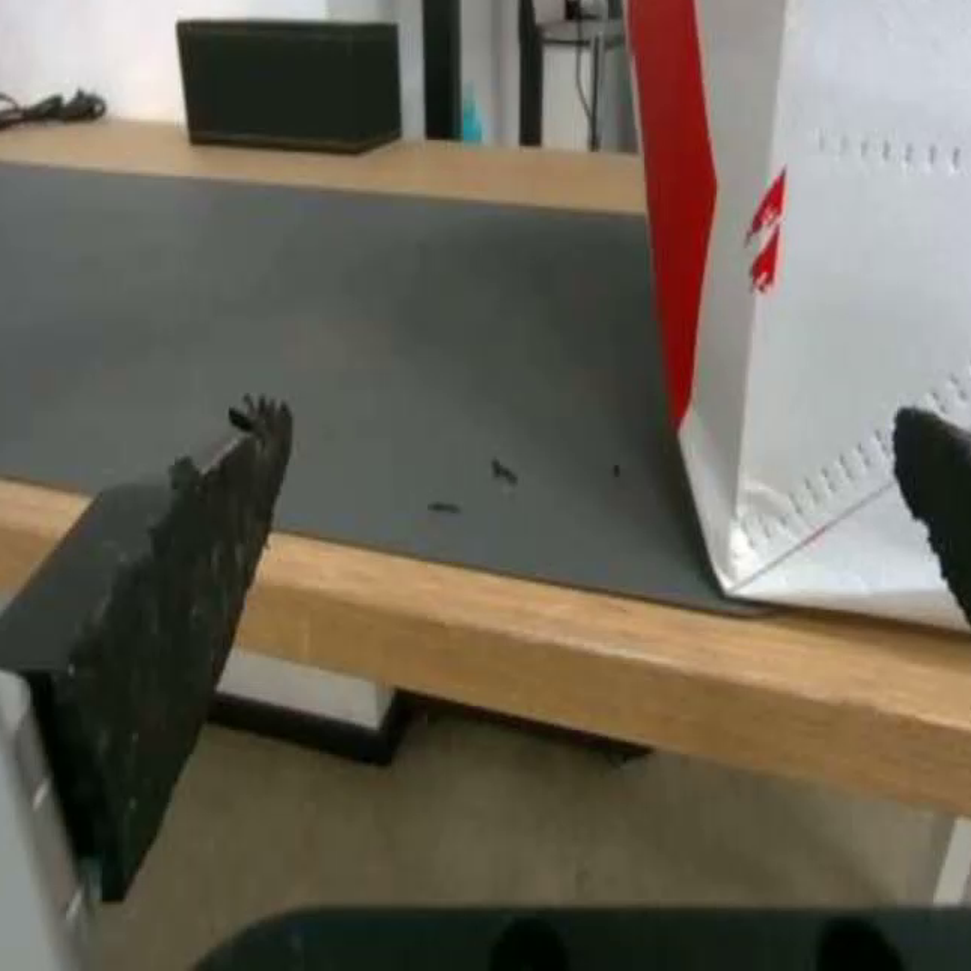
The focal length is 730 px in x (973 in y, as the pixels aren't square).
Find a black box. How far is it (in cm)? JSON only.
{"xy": [267, 85], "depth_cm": 75.3}
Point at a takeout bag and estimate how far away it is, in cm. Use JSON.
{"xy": [950, 130], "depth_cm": 17.7}
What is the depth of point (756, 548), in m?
0.221
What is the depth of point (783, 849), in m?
1.075
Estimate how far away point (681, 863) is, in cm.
105.9
